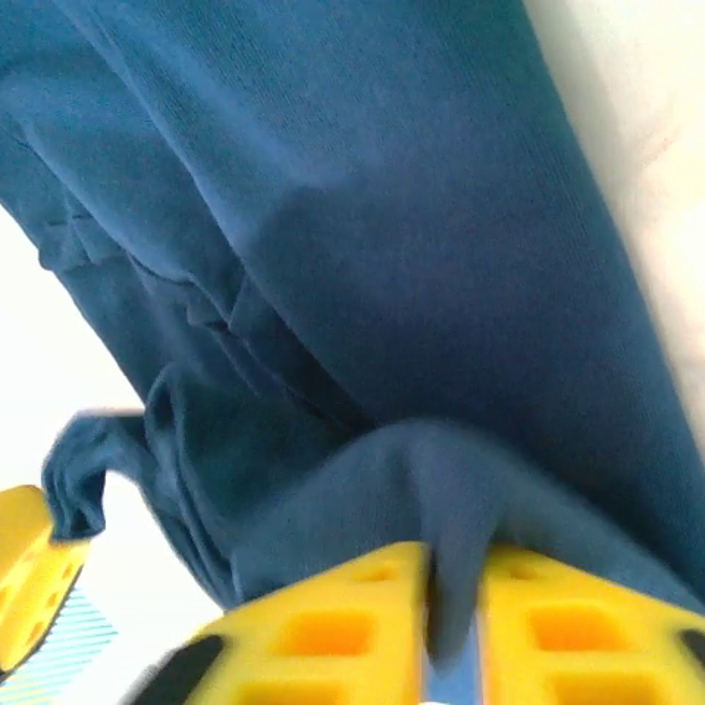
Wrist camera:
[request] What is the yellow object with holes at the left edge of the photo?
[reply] Part of another gripper
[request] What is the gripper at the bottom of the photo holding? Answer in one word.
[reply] Fabric
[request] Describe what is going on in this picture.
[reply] A close-up view shows dark blue fabric, folded and creased, lying on a white surface. Yellow gripper fingers at the bottom are pinching a bit of the fabric. Another yellow gripper-like part is visible at the left edge, next to a corner of the fabric.
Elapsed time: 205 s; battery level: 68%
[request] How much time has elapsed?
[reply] 205 s
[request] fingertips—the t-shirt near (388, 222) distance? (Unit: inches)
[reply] 3 in
